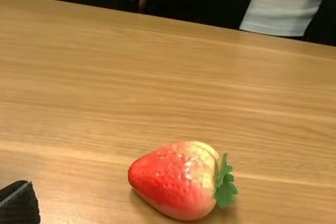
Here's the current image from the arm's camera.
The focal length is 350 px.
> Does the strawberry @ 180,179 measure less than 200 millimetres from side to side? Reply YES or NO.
YES.
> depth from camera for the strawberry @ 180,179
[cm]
Around 24.7 centimetres.
